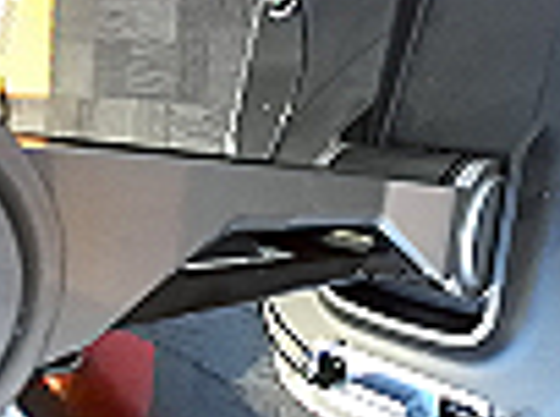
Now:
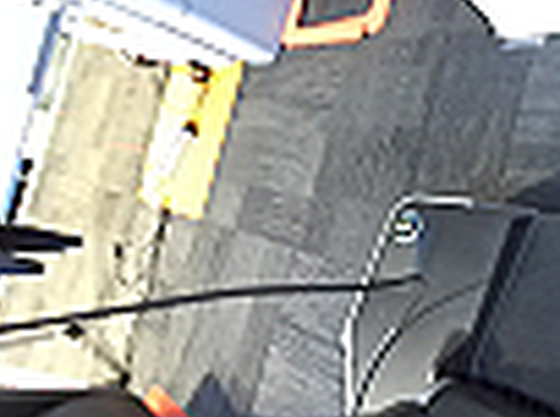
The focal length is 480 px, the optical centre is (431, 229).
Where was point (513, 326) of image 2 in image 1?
[424, 81]
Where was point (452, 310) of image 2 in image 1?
[350, 78]
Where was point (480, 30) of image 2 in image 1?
out of view
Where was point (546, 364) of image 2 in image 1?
[467, 112]
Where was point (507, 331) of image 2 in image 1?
[419, 89]
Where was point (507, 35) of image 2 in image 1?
out of view
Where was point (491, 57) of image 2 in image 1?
out of view
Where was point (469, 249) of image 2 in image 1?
[361, 0]
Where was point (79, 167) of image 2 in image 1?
out of view
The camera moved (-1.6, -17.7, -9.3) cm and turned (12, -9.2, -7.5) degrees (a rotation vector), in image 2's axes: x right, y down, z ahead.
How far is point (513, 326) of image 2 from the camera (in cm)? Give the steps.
Match in image 1: (424, 81)
Lens distortion: small
Without the rotation = (424, 81) rotated by (-12, 9.2, 7.5) degrees = (513, 190)
Shift in y = 190 - 326 = -136 px
Pixels from centre = 190 - 229 = -39 px
Depth = (focal length × move down - pixels from centre × move ahead) / shift = (480 × (-17.7) - (-39) × (-9.3)) / (-136) = (-8496 - 362.7) / (-136) = -8858.7 / (-136) = 65.1 cm
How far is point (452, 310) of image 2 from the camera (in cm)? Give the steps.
Match in image 1: (350, 78)
Lens distortion: small
Without the rotation = (350, 78) rotated by (-12, 9.2, 7.5) degrees = (443, 180)
Shift in y = 180 - 310 = -130 px
Pixels from centre = 180 - 229 = -49 px
Depth = (focal length × move down - pixels from centre × move ahead) / shift = (480 × (-17.7) - (-49) × (-9.3)) / (-130) = (-8496 - 455.7) / (-130) = -8951.7 / (-130) = 68.9 cm
